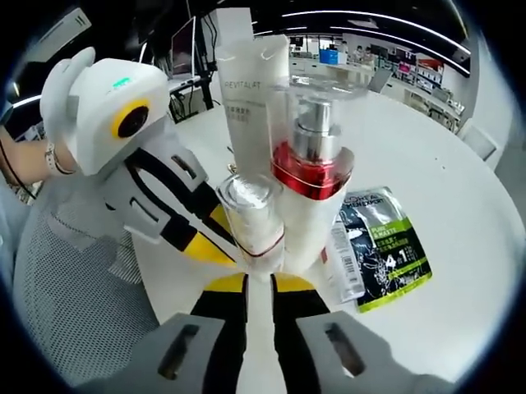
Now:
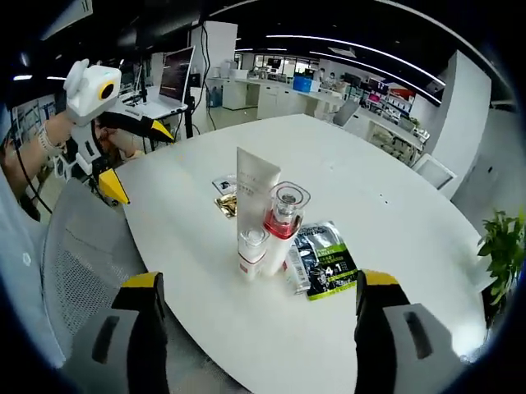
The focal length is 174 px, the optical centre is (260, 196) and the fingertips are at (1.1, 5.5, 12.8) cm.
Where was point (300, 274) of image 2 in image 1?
[350, 271]
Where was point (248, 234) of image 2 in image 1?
[236, 188]
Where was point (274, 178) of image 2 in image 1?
[279, 61]
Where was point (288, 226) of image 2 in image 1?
[325, 167]
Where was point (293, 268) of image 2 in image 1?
[339, 259]
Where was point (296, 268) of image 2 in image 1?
[343, 259]
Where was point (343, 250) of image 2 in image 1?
[408, 229]
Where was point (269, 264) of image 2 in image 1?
[294, 256]
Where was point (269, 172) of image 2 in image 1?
[268, 52]
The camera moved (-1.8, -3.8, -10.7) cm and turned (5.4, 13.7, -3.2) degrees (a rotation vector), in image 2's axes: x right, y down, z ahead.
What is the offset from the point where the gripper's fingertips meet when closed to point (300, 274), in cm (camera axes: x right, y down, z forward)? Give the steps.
Same point in image 1: (350, 271)
Lens distortion: noticeable, but triangulation still works here
Without the rotation = (350, 271) rotated by (-5.4, -13.7, 3.2) degrees = (301, 287)
Shift in y = 287 - 274 = 13 px
Pixels from centre = 287 - 196 = 91 px
Depth = (focal length * move down - pixels from centre * move ahead) / shift = (174 * (-3.8) - 91 * (-10.7)) / 13 = (-661.2 - (-973.7)) / 13 = 312.5 / 13 = 24.0 cm
Right of the camera ~ 6.1 cm
Down from the camera ~ 11.9 cm
Offset = (right, down, depth) - fingertips = (6.1, 11.9, 24.0) - (1.1, 5.5, 12.8) = (5.0, 6.4, 11.2) cm
Between the fingers? no
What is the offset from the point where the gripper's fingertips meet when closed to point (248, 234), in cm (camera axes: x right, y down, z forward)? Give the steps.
Same point in image 1: (236, 188)
Lens distortion: small
Without the rotation = (236, 188) rotated by (-5.4, -13.7, 3.2) degrees = (191, 202)
Shift in x = 191 - 248 = -57 px
Pixels from centre = 191 - 260 = -69 px
Depth = (focal length * move right - pixels from centre * move ahead) / shift = (174 * (-1.8) - (-69) * (-10.7)) / (-57) = (-313.2 - 738.3) / (-57) = -1051.5 / (-57) = 18.4 cm
Right of the camera = (x - centre x) * depth / focal length = (248 - 260) * 18.4 / 174 = -1.3 cm
Down from the camera = (y - centre y) * depth / focal length = (234 - 196) * 18.4 / 174 = 4.0 cm
Offset = (right, down, depth) - fingertips = (-1.3, 4.0, 18.4) - (1.1, 5.5, 12.8) = (-2.4, -1.5, 5.6) cm
Between the fingers? no
